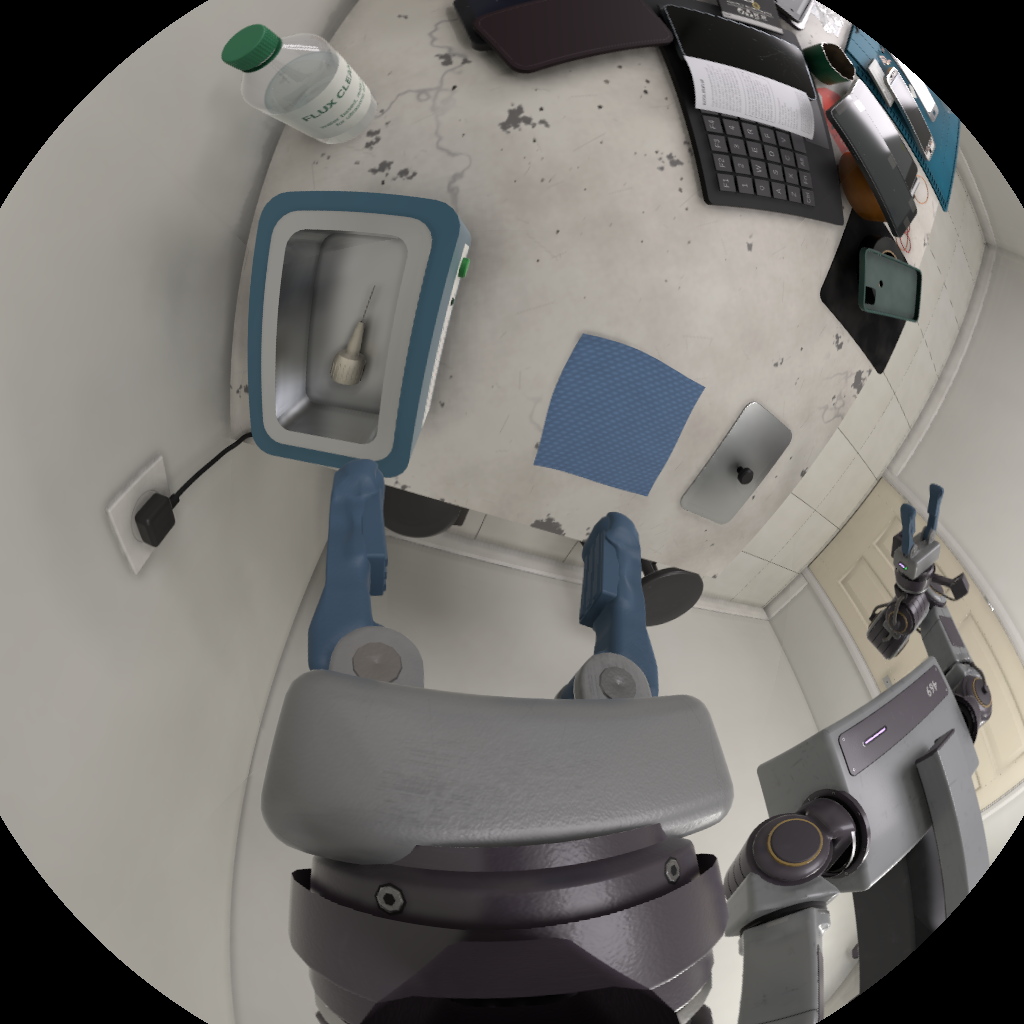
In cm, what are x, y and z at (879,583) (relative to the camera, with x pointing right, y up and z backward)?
(210.1, -40.9, -124.8)

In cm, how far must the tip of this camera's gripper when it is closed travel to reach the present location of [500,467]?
26.2

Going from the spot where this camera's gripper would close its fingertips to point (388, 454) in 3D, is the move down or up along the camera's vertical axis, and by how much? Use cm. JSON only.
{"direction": "up", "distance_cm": 4.0}

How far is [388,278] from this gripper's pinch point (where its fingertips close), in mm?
200

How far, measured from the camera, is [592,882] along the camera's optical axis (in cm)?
2.2

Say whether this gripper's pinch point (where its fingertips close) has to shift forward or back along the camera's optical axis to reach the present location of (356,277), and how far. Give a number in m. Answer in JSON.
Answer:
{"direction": "forward", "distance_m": 0.078}

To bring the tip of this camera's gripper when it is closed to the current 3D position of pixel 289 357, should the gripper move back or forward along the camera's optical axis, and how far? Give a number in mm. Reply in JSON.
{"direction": "forward", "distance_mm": 82}

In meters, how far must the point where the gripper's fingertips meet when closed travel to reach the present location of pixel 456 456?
0.258

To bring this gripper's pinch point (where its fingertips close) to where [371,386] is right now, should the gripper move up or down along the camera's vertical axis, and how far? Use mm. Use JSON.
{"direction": "up", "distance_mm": 98}

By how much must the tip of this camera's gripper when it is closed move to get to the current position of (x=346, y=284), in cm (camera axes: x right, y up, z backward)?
(-11.2, 16.3, -8.0)

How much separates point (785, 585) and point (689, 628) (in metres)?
0.997

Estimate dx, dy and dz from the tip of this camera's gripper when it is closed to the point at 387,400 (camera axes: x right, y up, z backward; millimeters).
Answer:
(-73, 71, -91)

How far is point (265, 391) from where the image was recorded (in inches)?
7.84

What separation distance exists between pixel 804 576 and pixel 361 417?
2.582 metres

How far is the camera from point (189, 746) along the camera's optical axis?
0.289 m

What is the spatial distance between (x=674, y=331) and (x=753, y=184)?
0.186m

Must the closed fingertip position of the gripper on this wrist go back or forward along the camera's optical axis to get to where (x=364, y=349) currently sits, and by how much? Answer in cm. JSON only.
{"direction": "forward", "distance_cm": 11.4}

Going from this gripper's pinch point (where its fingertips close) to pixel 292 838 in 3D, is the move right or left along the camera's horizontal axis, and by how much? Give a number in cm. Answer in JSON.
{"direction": "left", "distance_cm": 1.8}

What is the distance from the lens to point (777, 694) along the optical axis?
1.424 meters

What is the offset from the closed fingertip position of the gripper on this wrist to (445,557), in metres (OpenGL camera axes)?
(-0.245, -0.173, -1.218)
